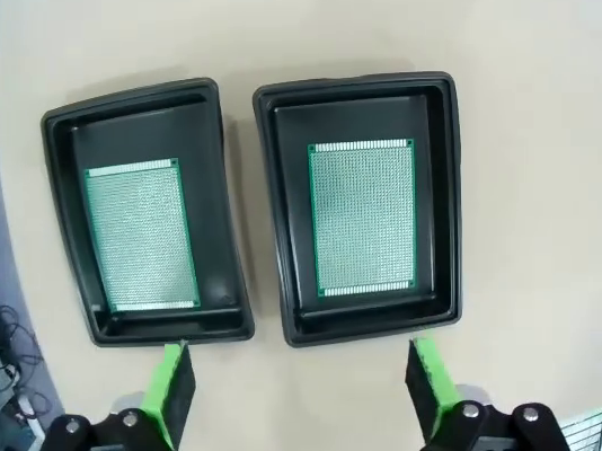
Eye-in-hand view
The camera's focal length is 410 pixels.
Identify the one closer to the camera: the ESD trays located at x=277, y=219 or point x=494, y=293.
The ESD trays located at x=277, y=219
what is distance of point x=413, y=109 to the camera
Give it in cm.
28.7cm
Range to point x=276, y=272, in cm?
29.4cm
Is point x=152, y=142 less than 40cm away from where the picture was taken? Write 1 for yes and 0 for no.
1
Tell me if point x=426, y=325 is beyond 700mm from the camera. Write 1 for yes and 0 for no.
0
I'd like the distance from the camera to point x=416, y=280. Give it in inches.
12.6in
